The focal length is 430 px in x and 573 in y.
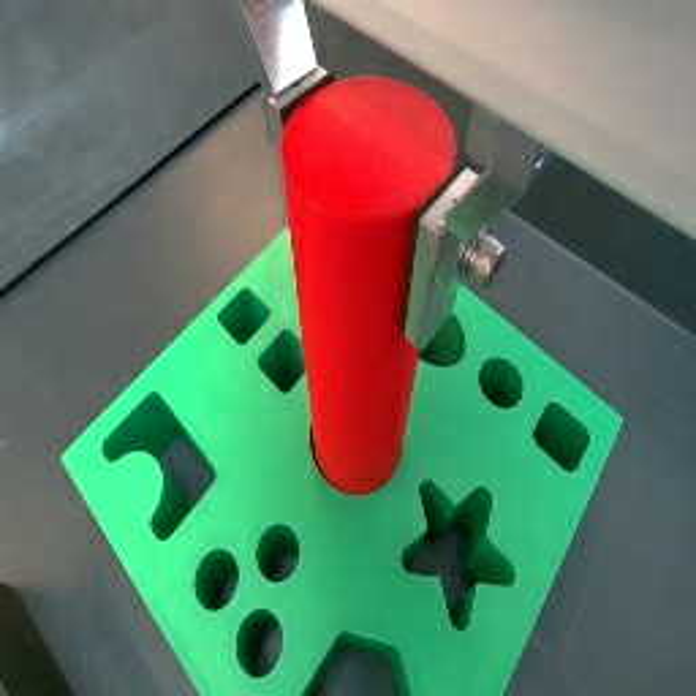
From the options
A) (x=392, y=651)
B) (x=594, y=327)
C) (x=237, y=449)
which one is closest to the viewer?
(x=392, y=651)

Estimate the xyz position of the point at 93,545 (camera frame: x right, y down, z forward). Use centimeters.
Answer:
(-15.1, 9.1, 25.8)

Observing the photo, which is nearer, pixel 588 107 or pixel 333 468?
pixel 588 107

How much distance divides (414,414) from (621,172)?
185mm

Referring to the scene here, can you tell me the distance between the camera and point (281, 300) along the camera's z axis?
27.8 centimetres

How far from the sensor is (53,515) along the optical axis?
26.6 centimetres

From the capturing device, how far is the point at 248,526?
0.22 m

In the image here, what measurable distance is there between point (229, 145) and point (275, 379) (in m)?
0.21

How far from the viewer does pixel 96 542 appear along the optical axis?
0.850 ft

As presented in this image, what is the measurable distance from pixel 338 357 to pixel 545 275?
27.1cm

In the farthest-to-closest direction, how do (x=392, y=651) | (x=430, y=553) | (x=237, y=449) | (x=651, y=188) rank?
(x=430, y=553) > (x=237, y=449) > (x=392, y=651) > (x=651, y=188)

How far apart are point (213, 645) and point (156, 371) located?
124 millimetres

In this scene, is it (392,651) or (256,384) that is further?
(256,384)

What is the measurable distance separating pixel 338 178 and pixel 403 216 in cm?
1.9

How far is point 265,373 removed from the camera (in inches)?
10.73

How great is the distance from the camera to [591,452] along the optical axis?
0.767 ft

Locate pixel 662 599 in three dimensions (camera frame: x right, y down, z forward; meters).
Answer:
(0.191, 0.112, 0.249)

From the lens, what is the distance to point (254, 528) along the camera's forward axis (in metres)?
0.22

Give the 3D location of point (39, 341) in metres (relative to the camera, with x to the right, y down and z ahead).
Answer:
(-0.227, -0.004, 0.318)

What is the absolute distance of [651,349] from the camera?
1.053 ft

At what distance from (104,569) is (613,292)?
398mm

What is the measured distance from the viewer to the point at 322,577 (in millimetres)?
207

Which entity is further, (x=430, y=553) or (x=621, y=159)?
(x=430, y=553)
